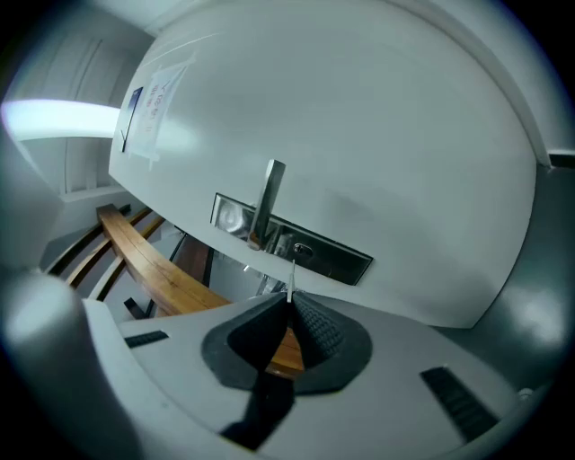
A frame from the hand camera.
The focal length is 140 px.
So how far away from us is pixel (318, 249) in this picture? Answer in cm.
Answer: 25cm
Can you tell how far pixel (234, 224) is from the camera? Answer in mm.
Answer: 268mm
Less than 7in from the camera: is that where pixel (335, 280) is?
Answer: nope
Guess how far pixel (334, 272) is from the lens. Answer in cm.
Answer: 26cm
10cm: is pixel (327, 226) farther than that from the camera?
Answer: yep
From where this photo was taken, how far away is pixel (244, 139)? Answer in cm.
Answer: 22cm
